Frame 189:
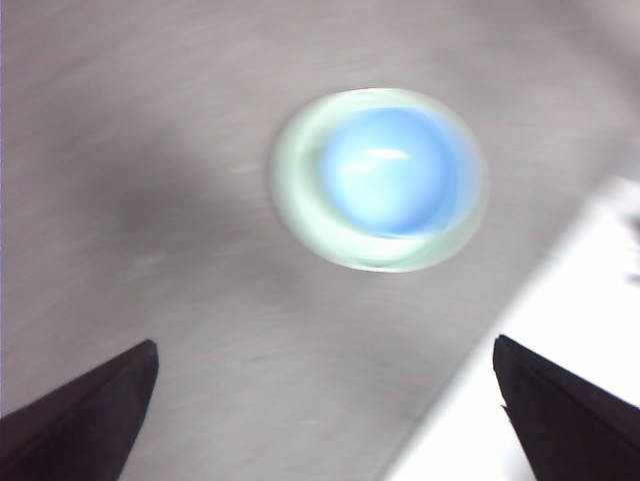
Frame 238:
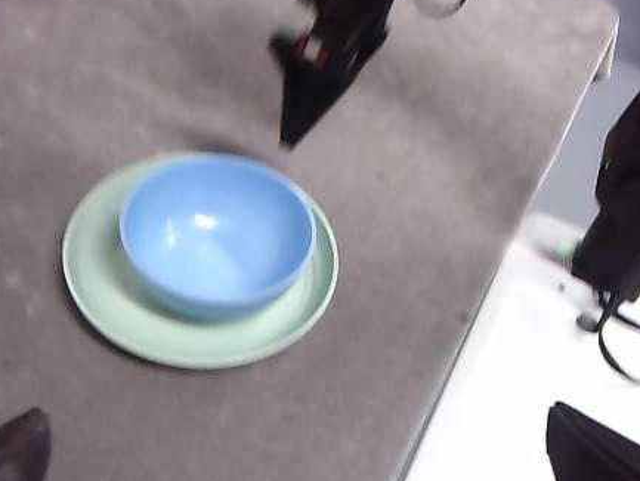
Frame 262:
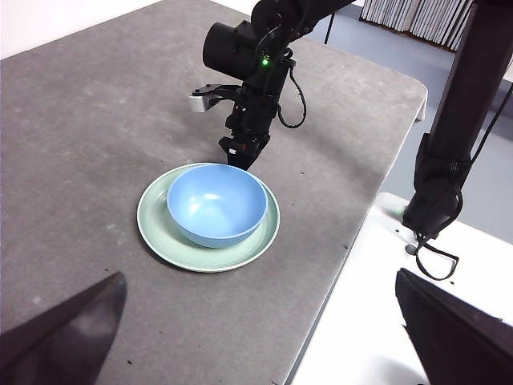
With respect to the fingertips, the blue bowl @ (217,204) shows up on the left side of the frame.
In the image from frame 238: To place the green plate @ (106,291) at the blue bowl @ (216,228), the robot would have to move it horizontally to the right in the image.
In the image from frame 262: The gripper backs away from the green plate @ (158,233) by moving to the right.
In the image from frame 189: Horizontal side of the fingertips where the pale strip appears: right
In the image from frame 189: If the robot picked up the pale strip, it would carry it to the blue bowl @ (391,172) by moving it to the left in the frame.
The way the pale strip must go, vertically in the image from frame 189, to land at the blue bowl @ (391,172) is up.
